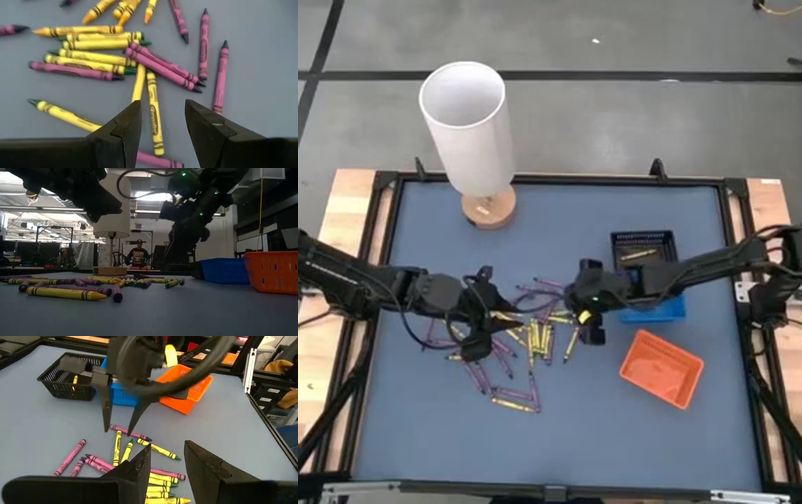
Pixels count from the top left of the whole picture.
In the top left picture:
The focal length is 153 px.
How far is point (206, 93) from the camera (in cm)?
16.4
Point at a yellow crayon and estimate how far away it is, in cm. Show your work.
Position in the image: (153, 112)
Opposite edges: (150, 72), (159, 155)
Apparent size = √((159 − 150)² + (155 − 72)²) = 83 px
Physical size ≈ 8.0 cm
Depth = focal length × physical size / apparent size = 153 × 8.0 / 83 = 14.7 cm
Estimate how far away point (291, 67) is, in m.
0.183
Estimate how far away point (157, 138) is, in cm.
14.1
